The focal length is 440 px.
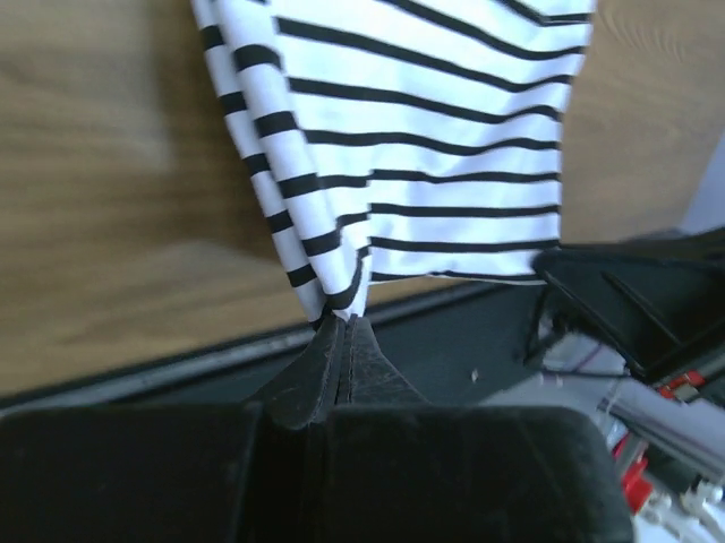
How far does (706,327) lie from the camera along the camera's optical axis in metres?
0.213

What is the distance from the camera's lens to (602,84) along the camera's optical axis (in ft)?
1.048

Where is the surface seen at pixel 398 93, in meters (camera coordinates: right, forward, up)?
(0.015, 0.197, 0.082)

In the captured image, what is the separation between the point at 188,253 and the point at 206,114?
0.054 meters

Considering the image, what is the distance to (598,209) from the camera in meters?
0.410

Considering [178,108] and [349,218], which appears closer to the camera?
[178,108]

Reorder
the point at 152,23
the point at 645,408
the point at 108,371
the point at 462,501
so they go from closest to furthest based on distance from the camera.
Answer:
the point at 462,501, the point at 152,23, the point at 108,371, the point at 645,408

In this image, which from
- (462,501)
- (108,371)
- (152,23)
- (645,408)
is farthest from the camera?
(645,408)

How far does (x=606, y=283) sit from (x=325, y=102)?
0.170 meters

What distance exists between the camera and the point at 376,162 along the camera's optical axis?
0.678 feet

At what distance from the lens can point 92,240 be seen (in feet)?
0.495

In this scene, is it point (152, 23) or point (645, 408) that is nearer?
point (152, 23)

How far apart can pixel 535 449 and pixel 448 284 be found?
0.275 meters

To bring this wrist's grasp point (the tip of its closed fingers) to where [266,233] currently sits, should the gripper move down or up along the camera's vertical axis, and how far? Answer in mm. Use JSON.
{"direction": "up", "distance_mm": 36}

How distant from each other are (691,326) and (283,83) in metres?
0.220

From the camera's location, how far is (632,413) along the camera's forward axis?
70.8cm

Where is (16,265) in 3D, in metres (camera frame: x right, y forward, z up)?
(-0.112, 0.140, 0.004)

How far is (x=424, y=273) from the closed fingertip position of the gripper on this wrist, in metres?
0.101

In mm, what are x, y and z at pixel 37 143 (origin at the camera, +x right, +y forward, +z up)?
(-97, 130, 40)

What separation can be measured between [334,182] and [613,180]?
324 millimetres

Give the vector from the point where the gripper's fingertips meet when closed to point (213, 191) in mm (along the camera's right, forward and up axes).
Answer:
(-53, 22, 50)

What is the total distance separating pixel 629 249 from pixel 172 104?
231mm

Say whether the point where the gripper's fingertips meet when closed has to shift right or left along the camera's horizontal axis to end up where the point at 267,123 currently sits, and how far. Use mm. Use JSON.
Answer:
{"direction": "left", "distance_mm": 23}

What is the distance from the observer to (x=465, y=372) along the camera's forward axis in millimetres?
372

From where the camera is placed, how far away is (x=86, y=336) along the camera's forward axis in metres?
0.164

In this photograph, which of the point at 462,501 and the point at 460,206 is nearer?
the point at 462,501

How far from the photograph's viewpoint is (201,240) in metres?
0.176
